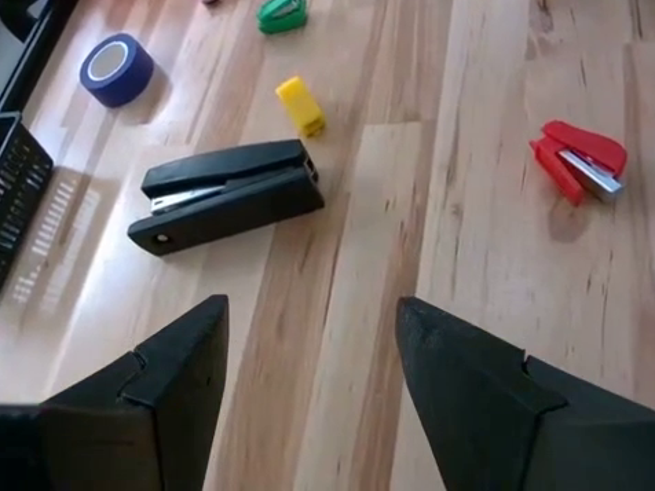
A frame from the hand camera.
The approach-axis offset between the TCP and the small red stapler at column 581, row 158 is 11.4 cm.
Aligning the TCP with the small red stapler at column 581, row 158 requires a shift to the right.
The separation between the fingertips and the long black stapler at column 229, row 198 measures 16.2 cm.
